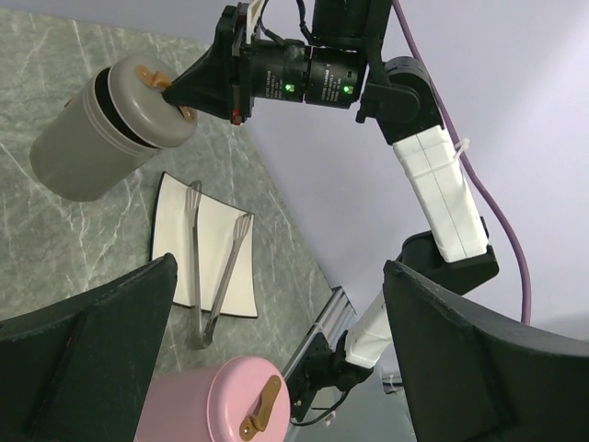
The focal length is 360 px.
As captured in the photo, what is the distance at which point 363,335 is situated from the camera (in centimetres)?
59.0

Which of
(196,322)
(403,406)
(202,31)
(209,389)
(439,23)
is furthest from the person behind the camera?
(403,406)

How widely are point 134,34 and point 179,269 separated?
0.47 m

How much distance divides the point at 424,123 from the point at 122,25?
1.972ft

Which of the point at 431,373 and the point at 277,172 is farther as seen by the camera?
the point at 277,172

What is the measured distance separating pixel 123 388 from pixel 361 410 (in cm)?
86.1

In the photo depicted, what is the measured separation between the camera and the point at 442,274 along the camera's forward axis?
0.44 m

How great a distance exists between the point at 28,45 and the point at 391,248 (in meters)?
0.79

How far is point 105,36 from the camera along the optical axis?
622 mm

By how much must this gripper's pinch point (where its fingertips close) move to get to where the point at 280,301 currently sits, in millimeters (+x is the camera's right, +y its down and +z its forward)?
(-21, 144, 598)

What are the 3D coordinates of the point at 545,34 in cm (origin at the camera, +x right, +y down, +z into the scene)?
(45.0, -33.7, 63.7)

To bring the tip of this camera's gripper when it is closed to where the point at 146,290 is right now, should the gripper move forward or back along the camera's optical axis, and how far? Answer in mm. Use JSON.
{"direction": "back", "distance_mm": 29}

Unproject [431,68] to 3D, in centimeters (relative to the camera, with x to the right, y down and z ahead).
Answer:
(28.0, -31.4, 72.6)

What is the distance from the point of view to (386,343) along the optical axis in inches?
22.86

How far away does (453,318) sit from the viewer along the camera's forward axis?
0.285 ft

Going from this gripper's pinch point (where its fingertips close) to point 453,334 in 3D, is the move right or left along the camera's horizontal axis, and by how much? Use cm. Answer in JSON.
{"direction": "right", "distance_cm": 4.4}

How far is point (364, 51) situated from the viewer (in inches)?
13.28

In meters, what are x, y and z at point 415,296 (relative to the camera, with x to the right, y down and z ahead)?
(0.038, 0.023, 0.111)

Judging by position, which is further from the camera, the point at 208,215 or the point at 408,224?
the point at 408,224

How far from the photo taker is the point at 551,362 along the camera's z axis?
5.2 centimetres

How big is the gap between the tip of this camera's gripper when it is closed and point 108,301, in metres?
0.07

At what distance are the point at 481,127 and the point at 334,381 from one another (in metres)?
0.58

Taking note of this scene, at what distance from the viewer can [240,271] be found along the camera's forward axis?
2.165ft

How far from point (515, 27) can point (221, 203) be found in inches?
24.86

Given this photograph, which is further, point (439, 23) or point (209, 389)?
point (439, 23)

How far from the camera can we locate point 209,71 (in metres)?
0.36

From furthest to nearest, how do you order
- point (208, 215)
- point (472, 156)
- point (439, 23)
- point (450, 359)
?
point (472, 156)
point (439, 23)
point (208, 215)
point (450, 359)
